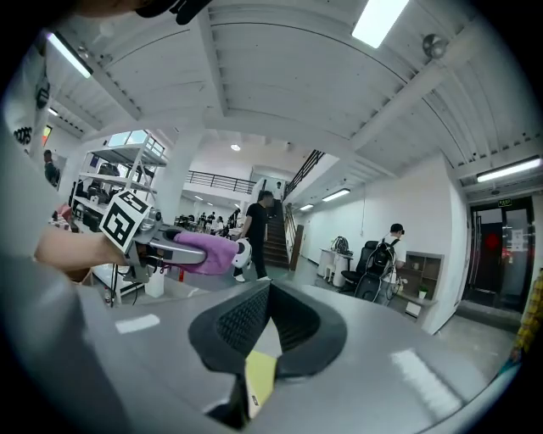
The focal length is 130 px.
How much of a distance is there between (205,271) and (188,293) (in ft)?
5.903

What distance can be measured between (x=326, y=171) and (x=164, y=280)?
3.314 meters

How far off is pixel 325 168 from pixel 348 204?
1.593 metres

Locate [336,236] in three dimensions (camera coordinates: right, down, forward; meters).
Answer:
(1.958, 0.591, 3.624)

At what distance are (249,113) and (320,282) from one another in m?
3.493

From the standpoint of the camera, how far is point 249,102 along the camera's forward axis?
1.415 metres

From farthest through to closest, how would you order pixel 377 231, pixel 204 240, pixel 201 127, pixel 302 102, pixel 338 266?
1. pixel 338 266
2. pixel 377 231
3. pixel 201 127
4. pixel 302 102
5. pixel 204 240

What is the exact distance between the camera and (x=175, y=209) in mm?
1499

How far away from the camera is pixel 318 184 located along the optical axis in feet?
10.032

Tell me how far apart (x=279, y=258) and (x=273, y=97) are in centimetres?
358.2

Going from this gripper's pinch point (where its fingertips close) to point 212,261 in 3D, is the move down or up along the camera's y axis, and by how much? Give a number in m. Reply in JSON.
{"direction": "down", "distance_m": 0.035}

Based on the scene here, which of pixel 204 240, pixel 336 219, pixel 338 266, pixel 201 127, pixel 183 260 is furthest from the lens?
pixel 336 219

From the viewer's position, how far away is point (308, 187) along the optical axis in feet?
11.225

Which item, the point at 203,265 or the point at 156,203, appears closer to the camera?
the point at 203,265

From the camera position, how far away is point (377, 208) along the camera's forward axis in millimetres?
2262

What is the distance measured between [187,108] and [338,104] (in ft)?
7.053

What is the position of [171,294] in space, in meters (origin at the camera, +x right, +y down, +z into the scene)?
(-1.412, 1.103, 1.369)

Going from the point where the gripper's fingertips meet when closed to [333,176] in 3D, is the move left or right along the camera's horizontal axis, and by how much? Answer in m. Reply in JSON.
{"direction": "right", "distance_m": 1.480}

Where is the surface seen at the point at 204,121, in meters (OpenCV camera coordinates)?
(-1.016, -1.447, 1.553)

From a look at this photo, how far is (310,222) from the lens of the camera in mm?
5235

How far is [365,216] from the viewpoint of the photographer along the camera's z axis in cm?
261.1

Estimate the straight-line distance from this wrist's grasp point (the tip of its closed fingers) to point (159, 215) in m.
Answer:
0.247

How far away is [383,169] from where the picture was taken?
1772 millimetres

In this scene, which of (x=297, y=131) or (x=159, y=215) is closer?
(x=159, y=215)

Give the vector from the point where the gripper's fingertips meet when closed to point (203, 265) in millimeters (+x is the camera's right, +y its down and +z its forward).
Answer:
(-126, 42, 116)

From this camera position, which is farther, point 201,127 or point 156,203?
point 201,127

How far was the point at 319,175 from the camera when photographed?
2.653 m
